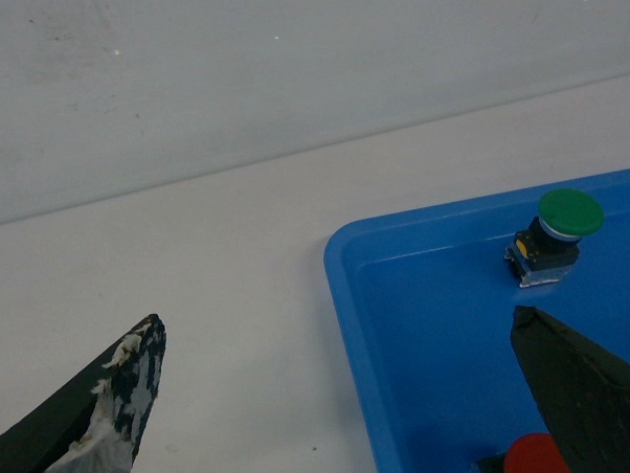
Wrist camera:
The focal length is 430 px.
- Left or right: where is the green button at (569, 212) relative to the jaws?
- right
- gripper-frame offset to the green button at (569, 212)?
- right by 15.8 cm, down by 5.4 cm and forward by 16.1 cm
